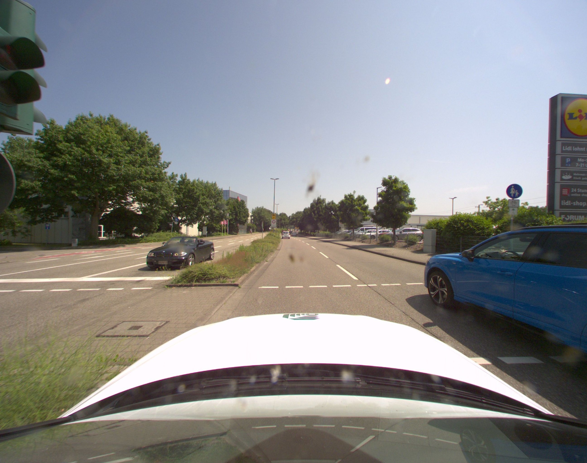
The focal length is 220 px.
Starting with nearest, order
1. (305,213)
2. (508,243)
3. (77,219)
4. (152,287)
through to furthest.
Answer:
(508,243)
(152,287)
(77,219)
(305,213)

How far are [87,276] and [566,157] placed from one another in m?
20.4

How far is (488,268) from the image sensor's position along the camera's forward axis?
10.9 ft

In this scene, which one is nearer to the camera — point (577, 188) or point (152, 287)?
point (152, 287)

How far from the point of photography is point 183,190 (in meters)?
39.6

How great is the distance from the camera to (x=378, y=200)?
66.4ft

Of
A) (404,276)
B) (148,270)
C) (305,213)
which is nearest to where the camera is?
(404,276)

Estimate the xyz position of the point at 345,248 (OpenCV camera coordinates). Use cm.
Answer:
(414, 159, 1912)

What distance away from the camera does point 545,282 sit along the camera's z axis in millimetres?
2539

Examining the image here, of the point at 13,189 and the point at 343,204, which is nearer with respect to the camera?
the point at 13,189

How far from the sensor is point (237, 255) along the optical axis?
11.1m

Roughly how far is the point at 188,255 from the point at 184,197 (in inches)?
1492

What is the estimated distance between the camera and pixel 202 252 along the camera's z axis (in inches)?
419

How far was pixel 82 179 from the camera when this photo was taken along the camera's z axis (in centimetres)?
2255

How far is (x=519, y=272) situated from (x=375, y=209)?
61.2 ft

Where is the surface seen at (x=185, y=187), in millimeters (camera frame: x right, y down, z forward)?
(-21599, -8039, 42337)

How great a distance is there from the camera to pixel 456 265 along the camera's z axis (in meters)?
3.92

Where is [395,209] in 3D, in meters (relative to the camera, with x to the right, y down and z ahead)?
(8.65, -1.81, 19.30)

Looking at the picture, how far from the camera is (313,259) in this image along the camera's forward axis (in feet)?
40.4

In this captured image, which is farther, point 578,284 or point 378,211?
point 378,211

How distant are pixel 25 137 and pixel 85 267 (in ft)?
35.9

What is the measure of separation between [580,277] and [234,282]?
6204mm

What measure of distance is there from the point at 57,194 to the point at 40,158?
3547 centimetres
